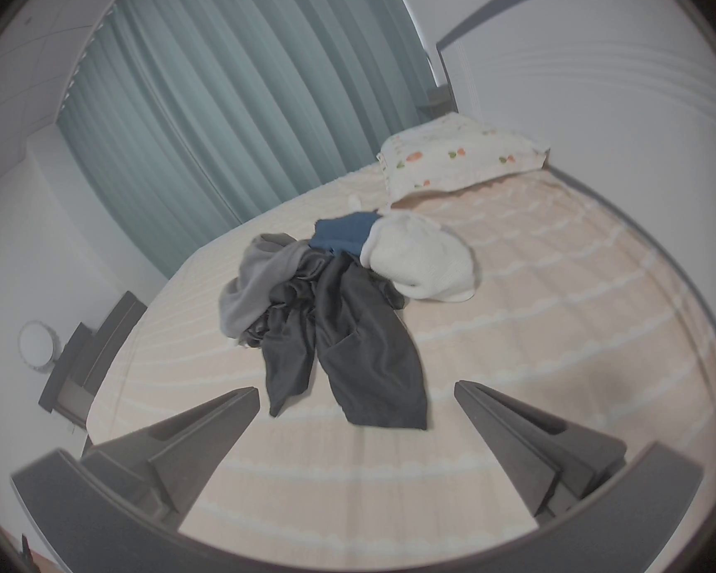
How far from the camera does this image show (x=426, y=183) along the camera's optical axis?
48.1 centimetres

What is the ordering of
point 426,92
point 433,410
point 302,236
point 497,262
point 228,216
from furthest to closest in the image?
point 228,216, point 426,92, point 302,236, point 497,262, point 433,410

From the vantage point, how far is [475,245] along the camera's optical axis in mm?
343

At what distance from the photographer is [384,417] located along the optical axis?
21.2 cm

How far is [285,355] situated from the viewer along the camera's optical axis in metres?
0.32

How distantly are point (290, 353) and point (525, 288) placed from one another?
0.36 meters

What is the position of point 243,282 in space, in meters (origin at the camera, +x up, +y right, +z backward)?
(0.005, -0.209, -0.361)

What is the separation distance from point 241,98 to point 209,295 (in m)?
1.28

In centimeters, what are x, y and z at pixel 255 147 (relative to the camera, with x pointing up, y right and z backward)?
(94.9, -69.8, -121.0)

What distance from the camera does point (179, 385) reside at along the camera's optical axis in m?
0.40

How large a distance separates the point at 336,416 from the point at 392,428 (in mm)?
72

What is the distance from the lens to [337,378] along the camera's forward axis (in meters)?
0.26

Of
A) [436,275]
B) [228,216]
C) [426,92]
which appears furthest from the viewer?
[228,216]

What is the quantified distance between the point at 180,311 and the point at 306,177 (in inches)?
45.01

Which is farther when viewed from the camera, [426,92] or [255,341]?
[426,92]

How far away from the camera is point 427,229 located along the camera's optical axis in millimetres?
292

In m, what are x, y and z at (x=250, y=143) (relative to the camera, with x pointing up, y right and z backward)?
(0.974, -0.729, -1.187)

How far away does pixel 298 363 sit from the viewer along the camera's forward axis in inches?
11.72

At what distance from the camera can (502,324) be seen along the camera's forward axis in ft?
0.78

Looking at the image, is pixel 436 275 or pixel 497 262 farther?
pixel 497 262

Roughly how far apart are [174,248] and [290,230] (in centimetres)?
209.5

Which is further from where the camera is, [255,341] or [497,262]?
[255,341]

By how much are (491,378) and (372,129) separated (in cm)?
144.5
